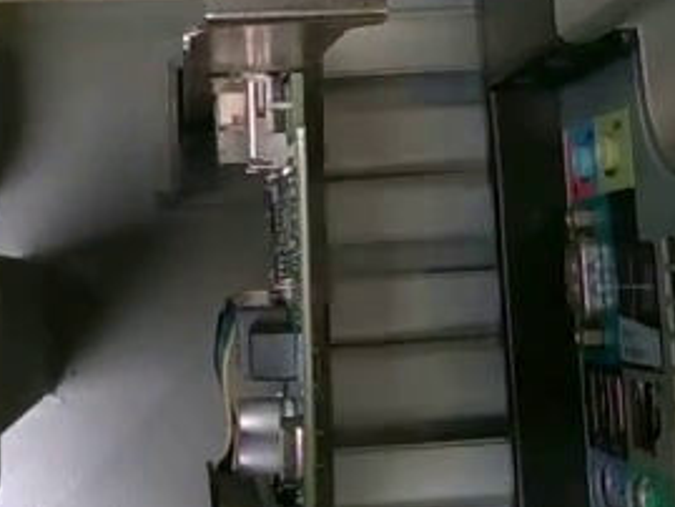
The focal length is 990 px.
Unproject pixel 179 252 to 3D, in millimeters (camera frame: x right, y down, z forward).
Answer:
(-37, 0, 227)

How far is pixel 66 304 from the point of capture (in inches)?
8.75

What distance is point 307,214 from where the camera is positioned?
5.30 inches

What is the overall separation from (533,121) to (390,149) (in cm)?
3.4

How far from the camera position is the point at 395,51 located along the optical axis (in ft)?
0.793

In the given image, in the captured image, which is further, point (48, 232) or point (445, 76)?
point (445, 76)

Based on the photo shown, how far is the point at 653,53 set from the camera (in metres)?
0.185

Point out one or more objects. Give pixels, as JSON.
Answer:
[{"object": "gpu", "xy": [284, 272]}]

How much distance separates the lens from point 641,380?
199mm

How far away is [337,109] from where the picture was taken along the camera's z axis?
9.43 inches

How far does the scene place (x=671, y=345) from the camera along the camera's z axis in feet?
0.615

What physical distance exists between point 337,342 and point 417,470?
36mm

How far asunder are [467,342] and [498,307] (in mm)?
11

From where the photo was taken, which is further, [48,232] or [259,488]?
[48,232]

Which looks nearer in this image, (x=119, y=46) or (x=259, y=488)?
(x=259, y=488)

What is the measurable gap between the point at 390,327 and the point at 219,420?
0.046 metres

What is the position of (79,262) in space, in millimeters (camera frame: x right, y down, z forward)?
(-60, 2, 223)

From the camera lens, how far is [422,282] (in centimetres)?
24.1
